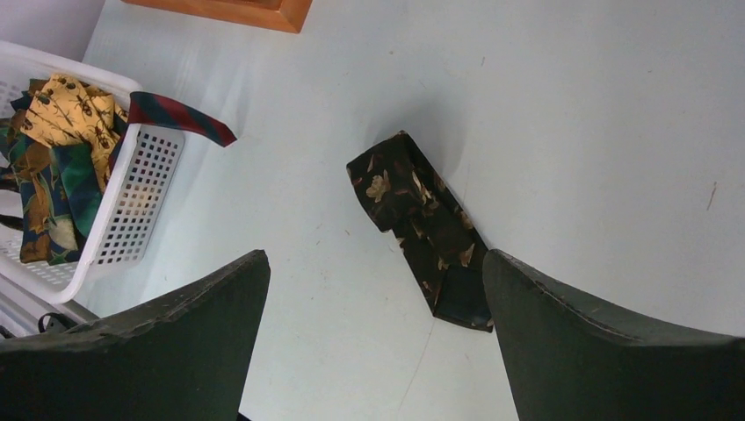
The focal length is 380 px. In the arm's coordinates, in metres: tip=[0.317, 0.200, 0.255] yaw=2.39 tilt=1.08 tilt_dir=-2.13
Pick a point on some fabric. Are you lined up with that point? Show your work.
Fabric: pixel (409, 203)
Going straight down, the gripper lands at: (457, 266)
Offset right in the image ≈ -0.034 m
Offset up in the image ≈ 0.056 m
Image right, in the arm's axes = (cos(yaw), sin(yaw)) = (cos(2.39), sin(2.39)) = (-0.731, 0.683)
Image up, in the arm's axes = (-sin(yaw), cos(yaw)) = (-0.683, -0.731)
Move = offset right × image right + offset up × image up = -0.034 × (-0.731, 0.683) + 0.056 × (-0.683, -0.731) = (-0.013, -0.064) m
Target = tip + move = (0.317, 0.200) + (-0.013, -0.064) = (0.304, 0.136) m
Length of the move = √((-0.013)² + (-0.064)²) = 0.065 m
Lined up (within 0.02 m)? 0.065 ≥ 0.02, so no
